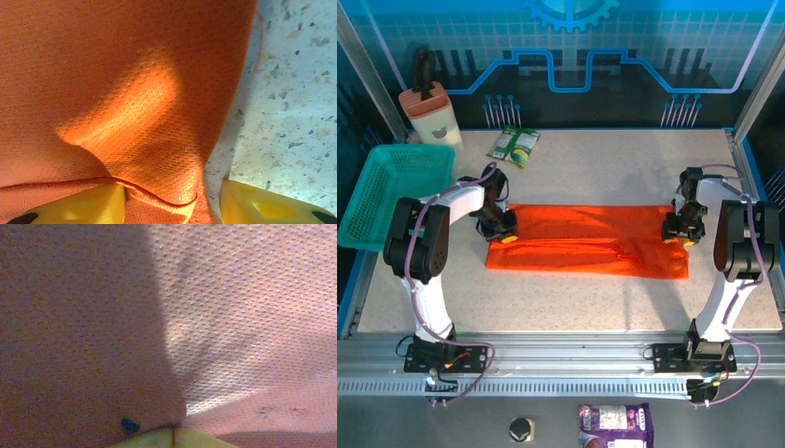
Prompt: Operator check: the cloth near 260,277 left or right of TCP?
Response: Right.

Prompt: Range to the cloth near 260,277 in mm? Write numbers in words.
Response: Seventy-six millimetres.

